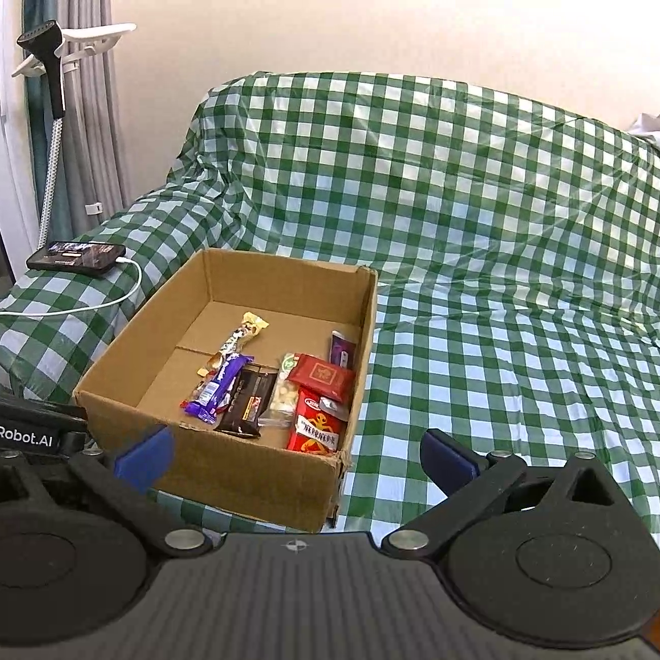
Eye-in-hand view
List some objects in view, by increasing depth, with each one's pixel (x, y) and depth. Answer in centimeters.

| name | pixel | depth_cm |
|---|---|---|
| red snack packet | [314, 430] | 40.2 |
| clear snack packet | [279, 413] | 42.2 |
| purple candy bar | [204, 407] | 43.0 |
| red snack packet | [333, 382] | 44.7 |
| cardboard box | [140, 382] | 45.3 |
| black snack packet | [252, 391] | 45.8 |
| black smartphone | [93, 259] | 47.6 |
| dark purple packet | [342, 351] | 51.3 |
| grey curtain | [94, 164] | 90.3 |

